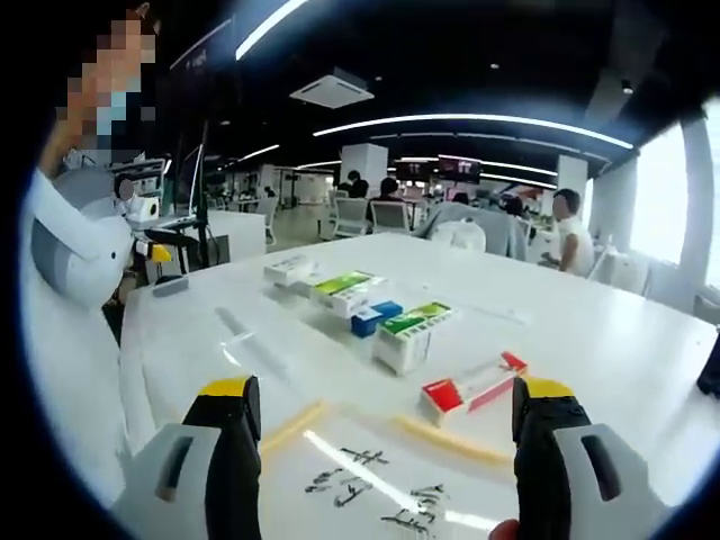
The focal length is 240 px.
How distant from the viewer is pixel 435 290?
54.1 cm

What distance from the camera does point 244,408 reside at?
7.2 centimetres

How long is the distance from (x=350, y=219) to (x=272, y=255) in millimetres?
2366

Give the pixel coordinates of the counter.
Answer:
(630, 338)

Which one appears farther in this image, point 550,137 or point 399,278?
point 550,137

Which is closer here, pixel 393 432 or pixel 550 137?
pixel 393 432

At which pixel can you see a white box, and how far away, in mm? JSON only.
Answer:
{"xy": [288, 270], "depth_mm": 429}

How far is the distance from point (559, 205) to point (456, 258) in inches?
50.57

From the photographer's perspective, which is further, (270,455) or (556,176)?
(556,176)

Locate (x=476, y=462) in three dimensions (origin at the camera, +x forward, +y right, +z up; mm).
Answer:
(140, 78, -156)

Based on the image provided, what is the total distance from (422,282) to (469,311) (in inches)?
6.44

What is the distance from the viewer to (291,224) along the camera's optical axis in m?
4.61

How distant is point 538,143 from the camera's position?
12.868ft

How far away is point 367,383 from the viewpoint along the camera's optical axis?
0.840ft

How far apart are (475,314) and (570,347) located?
20.5 centimetres

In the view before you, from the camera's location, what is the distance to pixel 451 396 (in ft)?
0.69

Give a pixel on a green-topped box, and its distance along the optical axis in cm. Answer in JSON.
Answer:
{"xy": [344, 290], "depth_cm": 35.4}

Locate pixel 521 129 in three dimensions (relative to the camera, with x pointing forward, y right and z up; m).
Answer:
(3.565, 2.796, 2.902)

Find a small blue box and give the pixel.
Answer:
(372, 317)

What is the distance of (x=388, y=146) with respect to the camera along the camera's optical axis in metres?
5.02

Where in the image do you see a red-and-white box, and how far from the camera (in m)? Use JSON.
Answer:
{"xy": [473, 385], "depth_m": 0.224}

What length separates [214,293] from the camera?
42.8 centimetres
